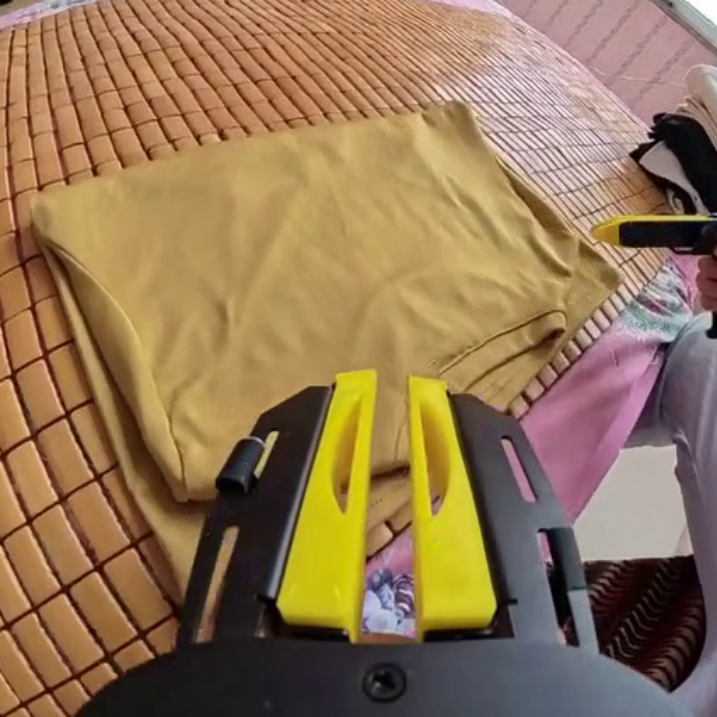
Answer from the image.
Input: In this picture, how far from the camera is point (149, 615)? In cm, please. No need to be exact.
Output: 16 cm
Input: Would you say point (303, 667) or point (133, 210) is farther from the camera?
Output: point (133, 210)
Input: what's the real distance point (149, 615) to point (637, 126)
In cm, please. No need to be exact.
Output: 134 cm
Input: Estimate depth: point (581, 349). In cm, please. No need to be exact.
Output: 33 cm
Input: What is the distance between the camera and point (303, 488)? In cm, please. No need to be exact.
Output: 8 cm
